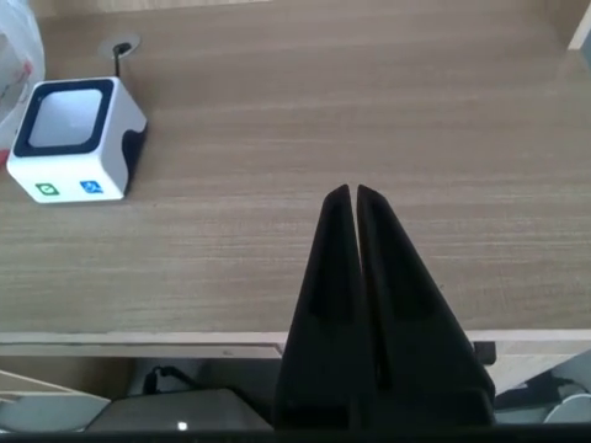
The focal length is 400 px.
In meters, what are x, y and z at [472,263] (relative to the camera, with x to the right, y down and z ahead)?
(0.155, 0.037, 0.346)

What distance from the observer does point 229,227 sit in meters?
0.392

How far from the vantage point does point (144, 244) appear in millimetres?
392

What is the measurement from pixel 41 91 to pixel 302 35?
32.1 centimetres

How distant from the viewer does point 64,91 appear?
42.1cm

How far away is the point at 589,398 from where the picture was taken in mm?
941

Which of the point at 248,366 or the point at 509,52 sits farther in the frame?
the point at 248,366

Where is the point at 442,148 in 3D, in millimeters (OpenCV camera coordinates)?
(155, -77, 415)

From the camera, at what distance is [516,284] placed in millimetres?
334

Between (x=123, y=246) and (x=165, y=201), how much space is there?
6.0cm

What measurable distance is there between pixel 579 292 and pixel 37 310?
47.0 cm

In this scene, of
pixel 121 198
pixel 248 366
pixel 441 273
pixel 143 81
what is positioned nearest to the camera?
pixel 441 273

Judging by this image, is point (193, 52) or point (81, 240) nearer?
point (81, 240)

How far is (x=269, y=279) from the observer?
358 millimetres

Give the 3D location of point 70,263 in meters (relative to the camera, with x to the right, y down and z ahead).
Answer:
(-0.212, 0.040, 0.391)

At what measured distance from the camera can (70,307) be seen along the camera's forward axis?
1.206 feet

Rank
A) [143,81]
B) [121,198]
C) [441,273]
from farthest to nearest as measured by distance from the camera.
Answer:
[143,81] → [121,198] → [441,273]

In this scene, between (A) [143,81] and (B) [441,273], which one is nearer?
(B) [441,273]

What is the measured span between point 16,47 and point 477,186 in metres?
0.569

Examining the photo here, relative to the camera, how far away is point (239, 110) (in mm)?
479

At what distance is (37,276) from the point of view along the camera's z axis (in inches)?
15.29

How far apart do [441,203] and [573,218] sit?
0.395 ft

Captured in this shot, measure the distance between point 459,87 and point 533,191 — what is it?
0.156 m
